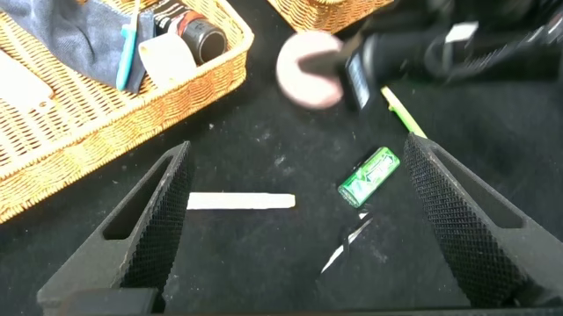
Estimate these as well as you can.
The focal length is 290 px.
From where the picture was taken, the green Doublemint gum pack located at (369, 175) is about 12.9 in away.
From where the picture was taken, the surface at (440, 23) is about 7.8 in away.
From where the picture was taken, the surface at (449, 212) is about 3.7 in away.
